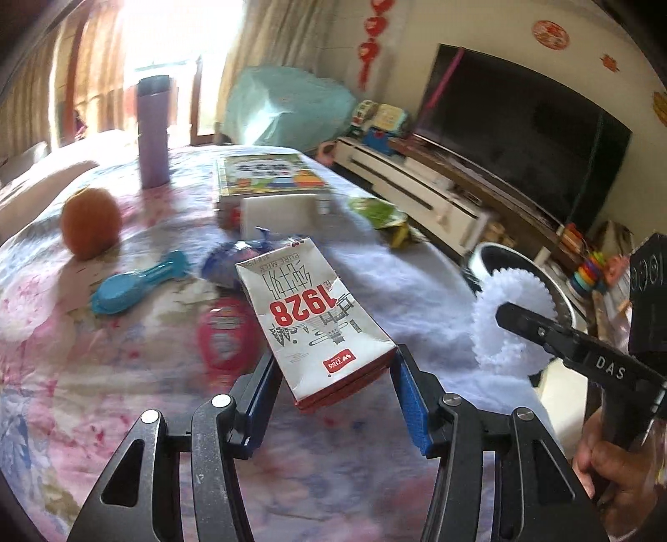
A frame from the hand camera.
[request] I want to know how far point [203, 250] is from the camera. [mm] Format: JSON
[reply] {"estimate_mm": 240}
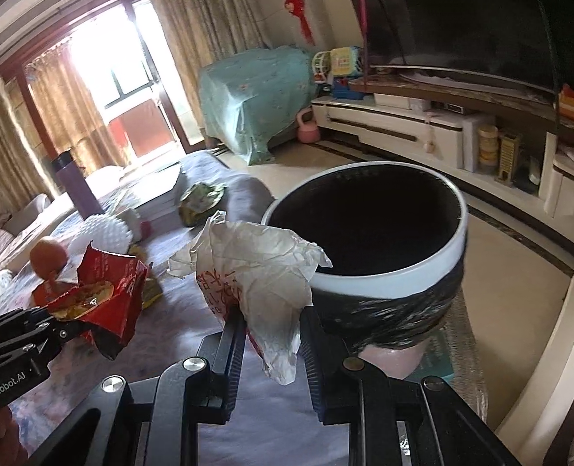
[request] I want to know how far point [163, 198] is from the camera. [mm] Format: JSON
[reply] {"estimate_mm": 398}
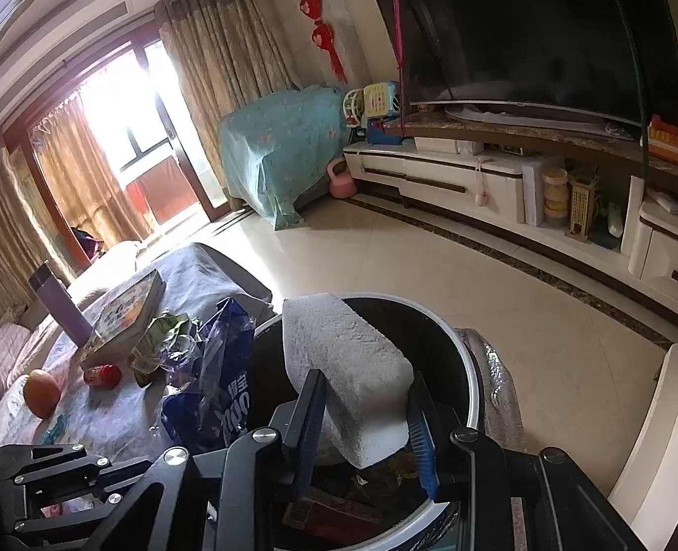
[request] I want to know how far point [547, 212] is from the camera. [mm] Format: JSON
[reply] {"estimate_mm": 770}
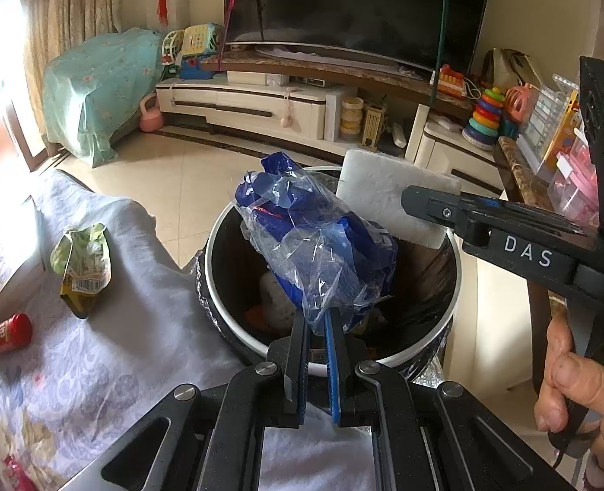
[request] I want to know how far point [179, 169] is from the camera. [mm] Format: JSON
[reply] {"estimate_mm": 1095}
